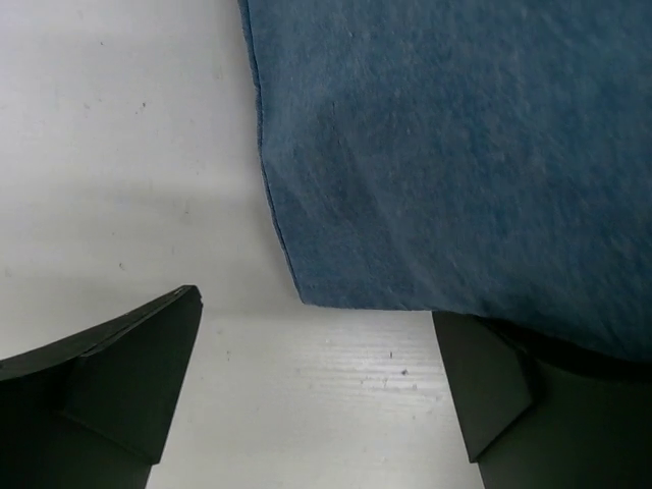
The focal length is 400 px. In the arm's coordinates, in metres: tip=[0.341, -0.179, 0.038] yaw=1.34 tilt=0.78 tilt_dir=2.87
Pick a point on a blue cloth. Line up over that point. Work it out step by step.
Blue cloth: pixel (455, 147)
Spot straight below the gripper: (313, 286)
Offset right in the image ≈ 0.029 m
Offset up in the image ≈ 0.044 m
Image right, in the arm's axes = (cos(yaw), sin(yaw)) = (cos(1.34), sin(1.34)) = (0.229, 0.973)
Image up, in the arm's axes = (-sin(yaw), cos(yaw)) = (-0.973, 0.229)
Move = offset right × image right + offset up × image up = 0.029 × (0.229, 0.973) + 0.044 × (-0.973, 0.229) = (-0.036, 0.038) m
Target = tip + move = (0.341, -0.179) + (-0.036, 0.038) = (0.305, -0.141) m
Length of the move = √((-0.036)² + 0.038²) = 0.052 m
Already lined up (within 0.02 m)? 0.052 ≥ 0.02, so no
